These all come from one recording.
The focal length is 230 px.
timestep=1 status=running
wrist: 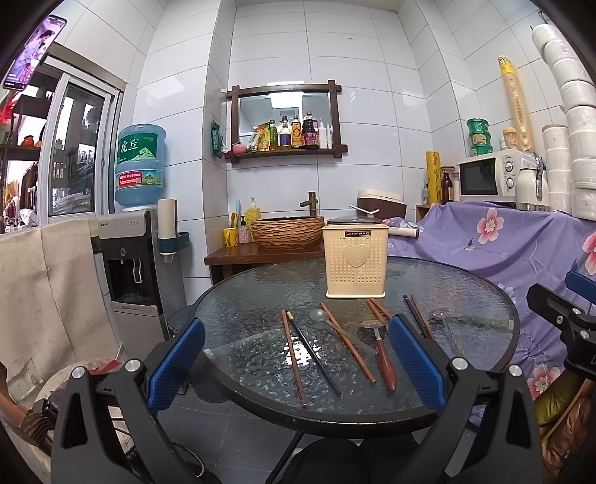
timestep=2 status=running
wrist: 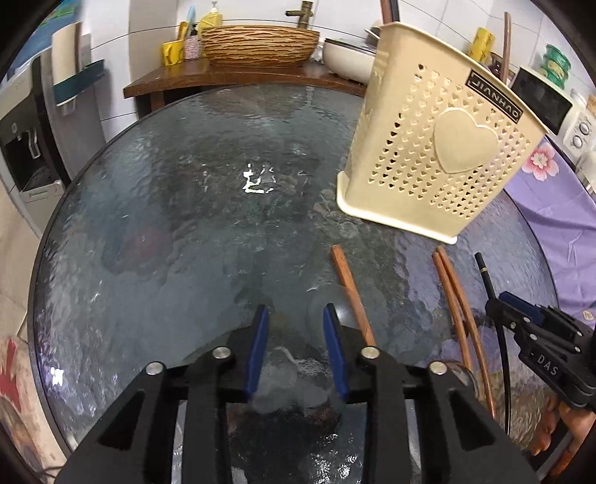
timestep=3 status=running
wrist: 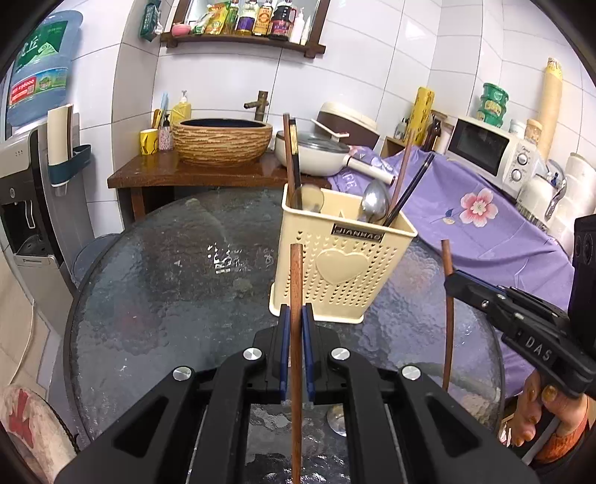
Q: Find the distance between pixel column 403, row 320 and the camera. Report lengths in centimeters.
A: 32.6
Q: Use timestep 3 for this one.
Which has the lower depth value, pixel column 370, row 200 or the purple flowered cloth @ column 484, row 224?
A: pixel column 370, row 200
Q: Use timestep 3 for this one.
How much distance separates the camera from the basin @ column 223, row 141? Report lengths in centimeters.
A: 63.0
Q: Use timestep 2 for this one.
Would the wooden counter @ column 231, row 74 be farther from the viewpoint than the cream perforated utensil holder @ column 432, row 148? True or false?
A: True
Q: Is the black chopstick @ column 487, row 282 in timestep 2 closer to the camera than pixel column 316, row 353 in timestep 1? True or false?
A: True
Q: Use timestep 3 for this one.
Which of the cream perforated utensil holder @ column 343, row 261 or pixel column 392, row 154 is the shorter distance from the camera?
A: cream perforated utensil holder @ column 343, row 261
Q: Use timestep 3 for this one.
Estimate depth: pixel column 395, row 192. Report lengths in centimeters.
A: 26.1
